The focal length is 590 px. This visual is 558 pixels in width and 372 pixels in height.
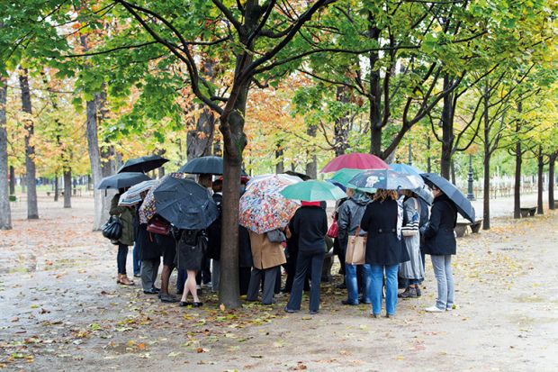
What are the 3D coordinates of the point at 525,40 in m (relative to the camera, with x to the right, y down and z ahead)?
(4.78, -2.81, 11.43)

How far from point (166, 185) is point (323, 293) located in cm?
353

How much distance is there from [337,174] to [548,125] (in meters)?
15.1

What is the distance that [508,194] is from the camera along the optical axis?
5444 cm

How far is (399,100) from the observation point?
52.5ft

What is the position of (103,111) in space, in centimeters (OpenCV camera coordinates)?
(-710, -302, 2377)

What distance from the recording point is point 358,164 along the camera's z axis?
10805 mm

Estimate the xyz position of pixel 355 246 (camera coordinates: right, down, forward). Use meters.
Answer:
(1.20, 0.94, 9.17)

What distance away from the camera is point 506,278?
1174 cm

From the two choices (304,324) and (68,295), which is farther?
(68,295)

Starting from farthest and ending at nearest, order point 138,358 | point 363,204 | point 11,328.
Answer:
point 363,204 > point 11,328 > point 138,358

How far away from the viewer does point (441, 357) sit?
629 centimetres

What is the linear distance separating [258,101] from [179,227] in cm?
1236

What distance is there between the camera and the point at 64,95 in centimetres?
2941

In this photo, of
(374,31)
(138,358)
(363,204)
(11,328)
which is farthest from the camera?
(374,31)

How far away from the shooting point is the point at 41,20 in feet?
27.5

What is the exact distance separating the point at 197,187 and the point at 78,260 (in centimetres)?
711

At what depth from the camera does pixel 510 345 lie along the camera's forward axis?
6707 millimetres

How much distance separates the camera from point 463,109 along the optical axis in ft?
78.3

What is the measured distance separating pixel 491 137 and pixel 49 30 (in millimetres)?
21198

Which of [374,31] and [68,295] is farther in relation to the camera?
[374,31]

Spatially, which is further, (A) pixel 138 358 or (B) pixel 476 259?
(B) pixel 476 259

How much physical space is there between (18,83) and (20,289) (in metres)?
23.7
